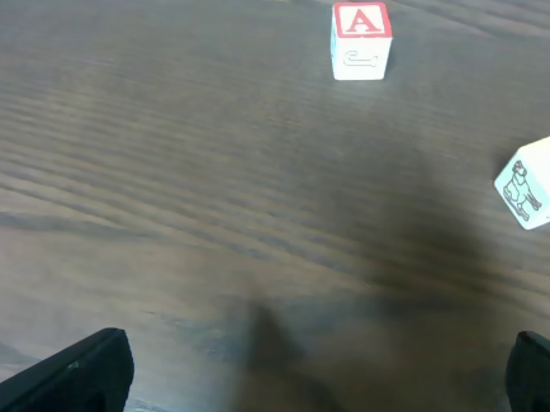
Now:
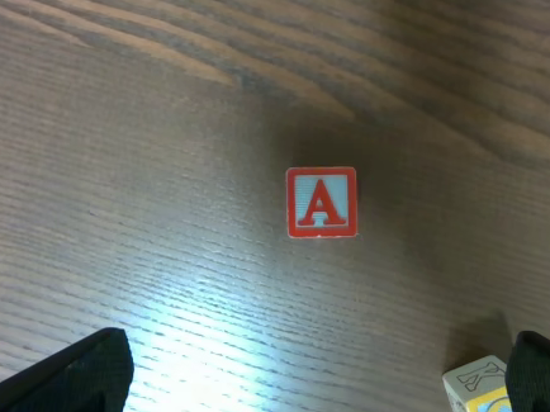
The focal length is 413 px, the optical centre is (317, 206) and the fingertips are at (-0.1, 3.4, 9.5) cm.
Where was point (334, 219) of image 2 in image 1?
[373, 29]
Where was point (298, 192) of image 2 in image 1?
[342, 15]
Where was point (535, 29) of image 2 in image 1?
out of view
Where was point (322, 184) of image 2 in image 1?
[361, 11]
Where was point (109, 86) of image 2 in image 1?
[196, 4]
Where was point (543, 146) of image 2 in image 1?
[527, 29]
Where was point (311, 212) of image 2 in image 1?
[354, 25]
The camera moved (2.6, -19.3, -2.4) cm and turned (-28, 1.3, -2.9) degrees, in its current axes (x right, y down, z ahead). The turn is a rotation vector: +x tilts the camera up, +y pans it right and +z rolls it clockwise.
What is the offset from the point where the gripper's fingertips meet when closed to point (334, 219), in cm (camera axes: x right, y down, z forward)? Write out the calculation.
Match in image 1: (373, 29)
Lens distortion: small
Without the rotation = (373, 29) rotated by (28, -1.3, 2.9) degrees = (407, -300)
Shift in y = -300 - 219 = -519 px
Pixels from centre = -300 - 206 = -506 px
Depth = (focal length · move down - pixels from centre · move ahead) / shift = (413 · (-19.3) - (-506) · (-2.4)) / (-519) = (-7970.9 - 1214.4) / (-519) = -9185.3 / (-519) = 17.7 cm
Right of the camera = (x - centre x) · depth / focal length = (334 - 317) · 17.7 / 413 = 0.7 cm
Down from the camera = (y - centre y) · depth / focal length = (219 - 206) · 17.7 / 413 = 0.6 cm
From the fingertips = (right, down, depth) - fingertips = (0.7, 0.6, 17.7) - (-0.1, 3.4, 9.5) = (0.8, -2.8, 8.2) cm
Between the fingers? no
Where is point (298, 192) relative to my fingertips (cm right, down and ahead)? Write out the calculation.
Match in image 1: (342, 15)
Lens distortion: small
Without the rotation = (342, 15) rotated by (28, -1.3, 2.9) degrees = (364, -335)
Shift in y = -335 - 192 = -527 px
Pixels from centre = -335 - 206 = -541 px
Depth = (focal length · move down - pixels from centre · move ahead) / shift = (413 · (-19.3) - (-541) · (-2.4)) / (-527) = (-7970.9 - 1298.4) / (-527) = -9269.3 / (-527) = 17.6 cm
Right of the camera = (x - centre x) · depth / focal length = (298 - 317) · 17.6 / 413 = -0.8 cm
Down from the camera = (y - centre y) · depth / focal length = (192 - 206) · 17.6 / 413 = -0.6 cm
From the fingertips = (right, down, depth) - fingertips = (-0.8, -0.6, 17.6) - (-0.1, 3.4, 9.5) = (-0.7, -4.0, 8.1) cm
Between the fingers? no
